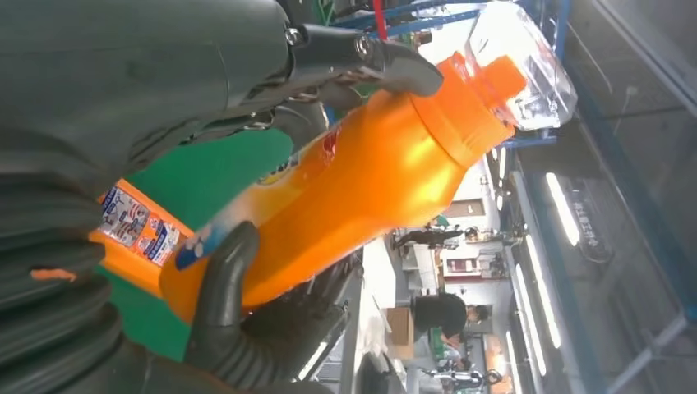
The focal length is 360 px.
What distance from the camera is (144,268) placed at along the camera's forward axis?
1.182 ft
